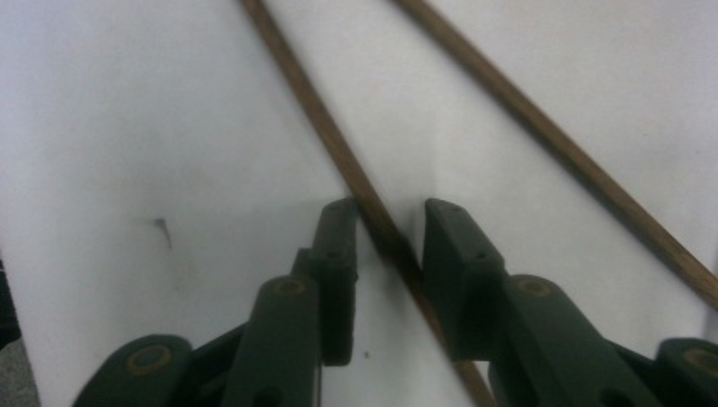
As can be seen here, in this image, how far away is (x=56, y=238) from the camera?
0.104 meters

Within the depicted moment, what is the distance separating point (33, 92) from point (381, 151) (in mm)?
93

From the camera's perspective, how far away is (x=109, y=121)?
98 millimetres

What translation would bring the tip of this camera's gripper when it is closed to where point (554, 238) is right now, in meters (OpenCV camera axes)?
(0.052, 0.004, 0.002)

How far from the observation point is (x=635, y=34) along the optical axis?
101 mm

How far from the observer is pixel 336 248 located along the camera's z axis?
0.239ft

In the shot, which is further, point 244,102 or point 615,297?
point 615,297

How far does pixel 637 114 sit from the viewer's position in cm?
10.7

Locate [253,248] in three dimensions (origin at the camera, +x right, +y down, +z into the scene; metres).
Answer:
(-0.031, 0.013, 0.109)

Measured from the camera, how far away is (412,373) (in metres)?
0.122

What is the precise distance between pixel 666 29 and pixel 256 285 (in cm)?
13.8

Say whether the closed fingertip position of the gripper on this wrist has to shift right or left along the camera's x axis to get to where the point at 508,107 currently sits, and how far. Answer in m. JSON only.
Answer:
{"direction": "right", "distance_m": 0.034}

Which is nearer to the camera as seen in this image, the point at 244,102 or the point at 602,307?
the point at 244,102

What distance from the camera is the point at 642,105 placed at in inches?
4.17

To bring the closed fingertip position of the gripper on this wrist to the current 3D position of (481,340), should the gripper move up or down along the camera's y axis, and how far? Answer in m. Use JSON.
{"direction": "down", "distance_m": 0.019}

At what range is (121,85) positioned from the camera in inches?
3.79

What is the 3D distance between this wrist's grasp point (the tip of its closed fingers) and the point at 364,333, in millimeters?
36

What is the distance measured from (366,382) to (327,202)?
63mm

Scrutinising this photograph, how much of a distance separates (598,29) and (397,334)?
0.349 feet

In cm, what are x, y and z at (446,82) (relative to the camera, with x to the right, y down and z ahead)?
(2.4, -3.3, 10.1)

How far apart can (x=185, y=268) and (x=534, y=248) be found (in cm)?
10.6

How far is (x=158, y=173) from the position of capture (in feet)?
0.335

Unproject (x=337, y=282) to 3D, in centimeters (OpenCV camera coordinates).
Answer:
(-0.4, 1.5, 6.8)

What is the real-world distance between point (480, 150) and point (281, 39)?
0.062 metres
